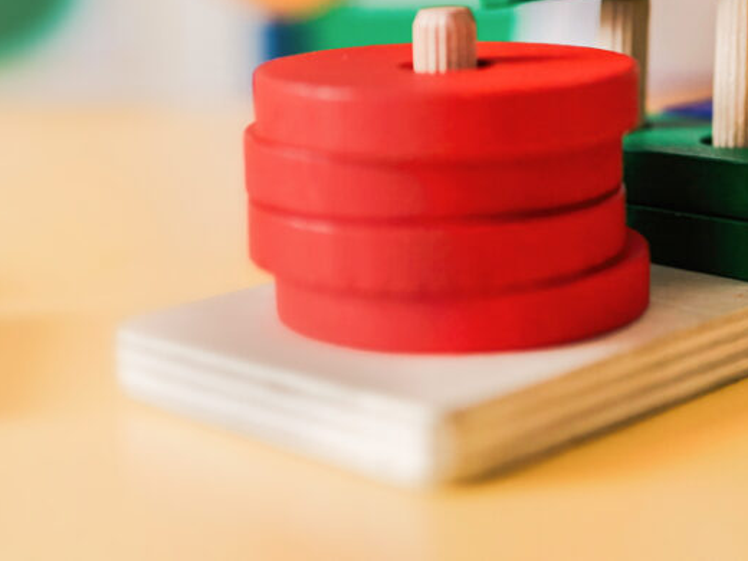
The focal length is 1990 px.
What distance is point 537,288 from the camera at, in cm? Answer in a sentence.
Point 537,288 lies at roughly 31.9 cm from the camera.
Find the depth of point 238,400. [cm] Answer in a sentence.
Relative to the camera, point 238,400 sits at a depth of 31.9 cm.
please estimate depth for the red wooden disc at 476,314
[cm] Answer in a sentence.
Relative to the camera, the red wooden disc at 476,314 sits at a depth of 31.6 cm.
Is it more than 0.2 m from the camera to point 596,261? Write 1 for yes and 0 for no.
1
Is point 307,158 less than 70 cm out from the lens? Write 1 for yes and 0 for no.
1
